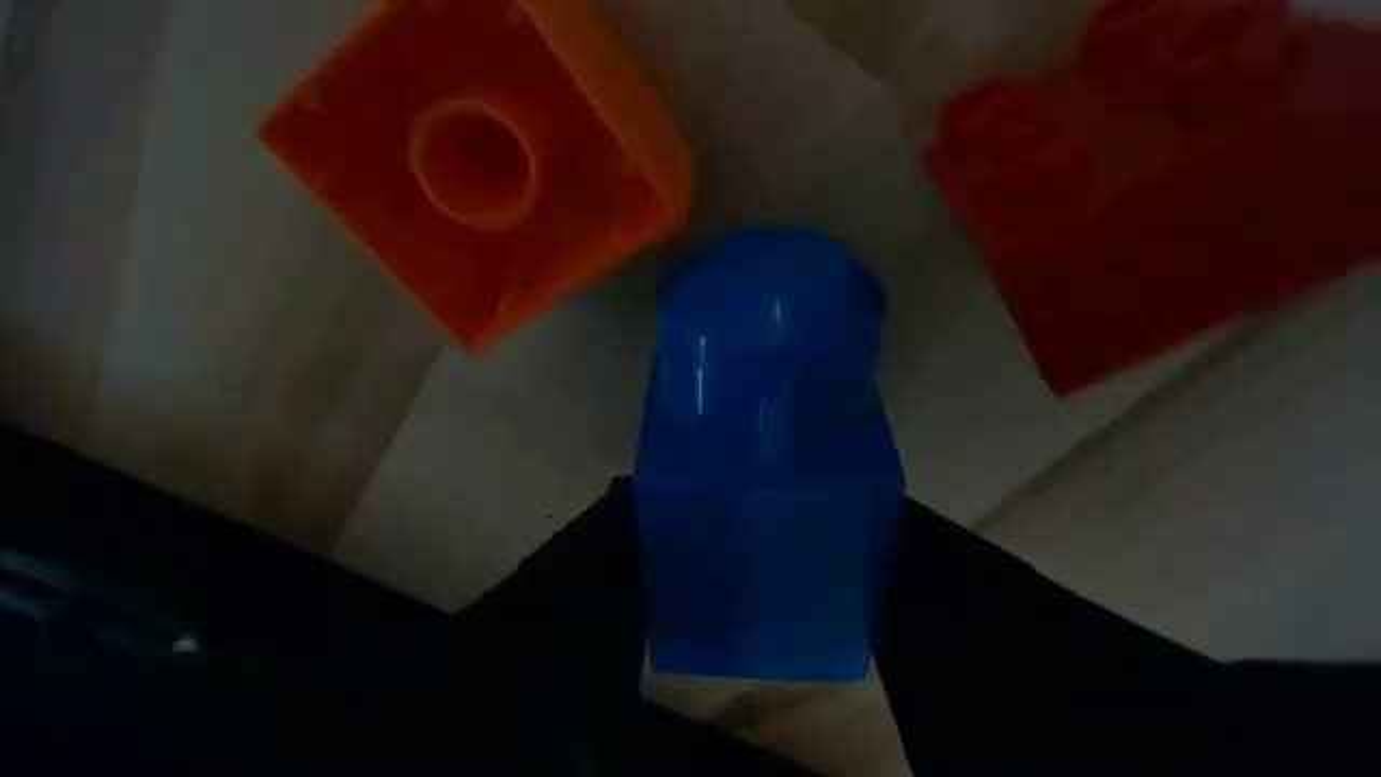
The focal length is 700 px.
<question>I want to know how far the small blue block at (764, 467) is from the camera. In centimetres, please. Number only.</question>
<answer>8.1</answer>
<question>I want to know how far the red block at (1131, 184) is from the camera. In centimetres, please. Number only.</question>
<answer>6.5</answer>
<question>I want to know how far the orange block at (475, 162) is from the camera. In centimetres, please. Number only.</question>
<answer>7.0</answer>
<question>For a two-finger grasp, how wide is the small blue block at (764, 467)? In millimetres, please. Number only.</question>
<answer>30</answer>
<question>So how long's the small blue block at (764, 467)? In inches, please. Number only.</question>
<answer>2.4</answer>
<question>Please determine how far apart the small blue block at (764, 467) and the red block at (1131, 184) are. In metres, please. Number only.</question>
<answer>0.046</answer>
